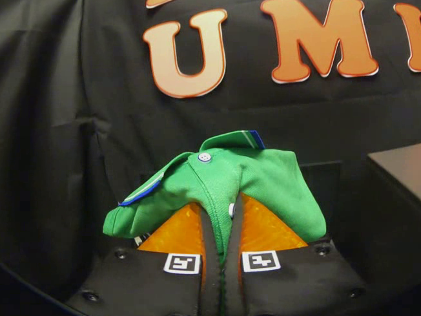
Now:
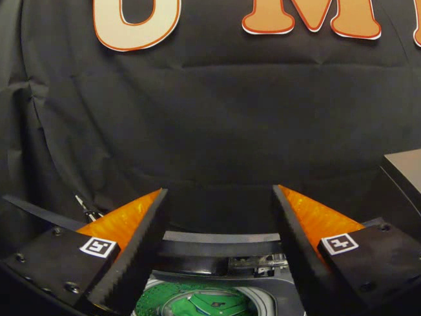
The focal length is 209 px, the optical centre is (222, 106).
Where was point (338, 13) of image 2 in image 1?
[342, 58]
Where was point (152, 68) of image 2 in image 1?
[204, 111]
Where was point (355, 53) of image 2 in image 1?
[359, 88]
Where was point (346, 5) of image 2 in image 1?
[348, 50]
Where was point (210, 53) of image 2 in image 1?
[249, 99]
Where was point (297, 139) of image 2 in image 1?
[319, 160]
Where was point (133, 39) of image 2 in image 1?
[188, 88]
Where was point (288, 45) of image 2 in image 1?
[307, 88]
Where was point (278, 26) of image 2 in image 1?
[298, 75]
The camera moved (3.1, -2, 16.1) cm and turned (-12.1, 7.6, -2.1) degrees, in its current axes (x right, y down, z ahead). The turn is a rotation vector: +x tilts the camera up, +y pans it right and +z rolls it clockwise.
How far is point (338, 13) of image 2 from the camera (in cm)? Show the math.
In image 1: (342, 58)
Lens distortion: too large to triangulate
Estimated depth ≈ 39.5 cm
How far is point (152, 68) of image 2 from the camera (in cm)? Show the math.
In image 1: (204, 111)
Lens distortion: too large to triangulate
Estimated depth ≈ 49.0 cm
